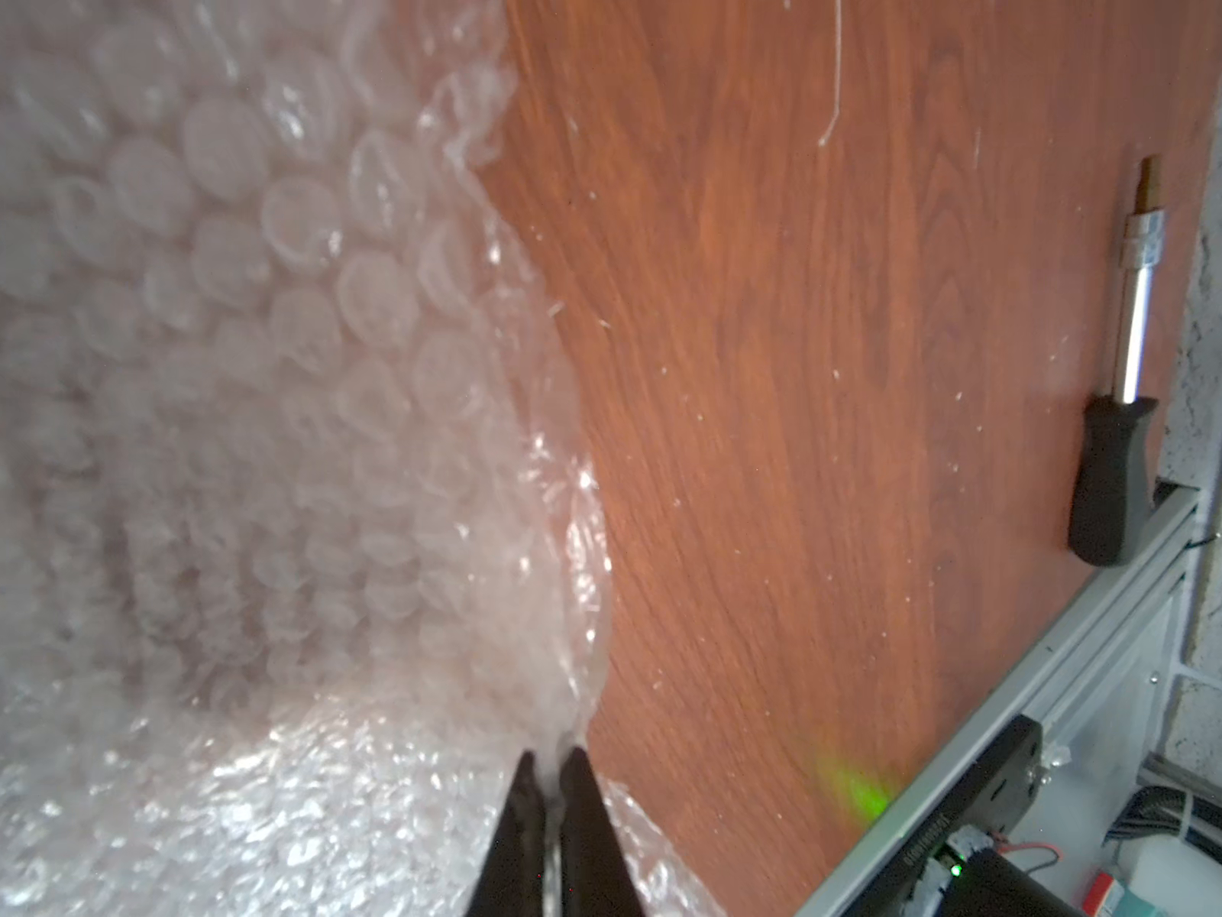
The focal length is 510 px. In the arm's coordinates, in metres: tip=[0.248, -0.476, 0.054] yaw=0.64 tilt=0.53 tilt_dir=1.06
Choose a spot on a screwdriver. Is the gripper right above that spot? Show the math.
Screwdriver: at (1127, 381)
Where the gripper would land: (498, 668)
Offset right in the image ≈ 0.323 m
Offset up in the image ≈ 0.047 m
Image right, in the arm's axes = (cos(yaw), sin(yaw)) = (cos(0.64), sin(0.64)) = (0.802, 0.597)
Image up, in the arm's axes = (-sin(yaw), cos(yaw)) = (-0.597, 0.802)
Move = offset right · image right + offset up · image up = 0.323 · (0.802, 0.597) + 0.047 · (-0.597, 0.802) = (0.231, 0.231) m
Goal = tip + move = (0.248, -0.476) + (0.231, 0.231) = (0.479, -0.245) m
Length of the move = √(0.231² + 0.231²) = 0.327 m
Lined up (within 0.02 m)? 0.327 ≥ 0.02, so no
